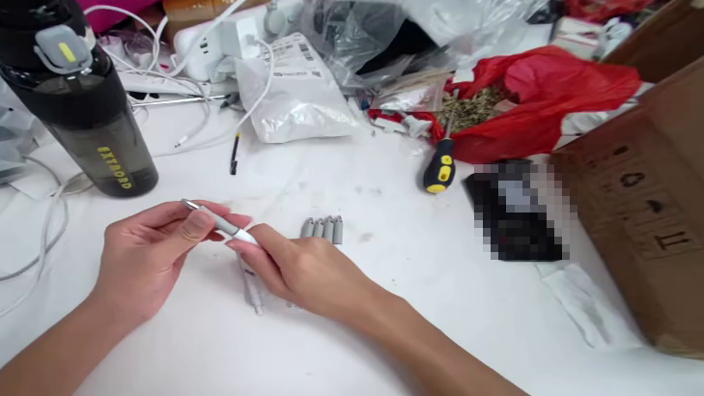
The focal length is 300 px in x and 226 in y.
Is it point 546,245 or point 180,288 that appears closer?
point 180,288

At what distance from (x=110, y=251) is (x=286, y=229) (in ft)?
0.653

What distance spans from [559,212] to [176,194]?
0.493 meters

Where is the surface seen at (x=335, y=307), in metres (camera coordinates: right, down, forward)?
(-0.010, 0.114, 0.234)

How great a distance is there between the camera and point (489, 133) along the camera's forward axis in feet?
1.616

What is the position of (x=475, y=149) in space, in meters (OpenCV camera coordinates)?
(0.154, -0.076, 0.519)

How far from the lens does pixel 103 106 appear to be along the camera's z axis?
0.235 metres

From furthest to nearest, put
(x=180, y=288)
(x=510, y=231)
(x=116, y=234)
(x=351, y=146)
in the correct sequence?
(x=351, y=146)
(x=510, y=231)
(x=180, y=288)
(x=116, y=234)

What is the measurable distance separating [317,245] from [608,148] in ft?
1.436

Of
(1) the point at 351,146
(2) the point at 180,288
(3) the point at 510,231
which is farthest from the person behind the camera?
(1) the point at 351,146

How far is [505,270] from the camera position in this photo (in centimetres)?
41.7

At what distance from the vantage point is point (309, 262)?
8.93 inches

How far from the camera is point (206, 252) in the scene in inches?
11.82

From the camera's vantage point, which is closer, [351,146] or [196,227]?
[196,227]

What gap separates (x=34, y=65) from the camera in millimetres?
187

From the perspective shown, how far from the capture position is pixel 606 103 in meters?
0.455

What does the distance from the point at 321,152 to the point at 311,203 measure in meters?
0.116

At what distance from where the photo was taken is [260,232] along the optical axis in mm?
240

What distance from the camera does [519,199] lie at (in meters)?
0.469

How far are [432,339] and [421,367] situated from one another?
0.103ft

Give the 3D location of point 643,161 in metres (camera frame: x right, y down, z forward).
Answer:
(0.310, -0.039, 0.486)

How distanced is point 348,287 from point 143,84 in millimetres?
487
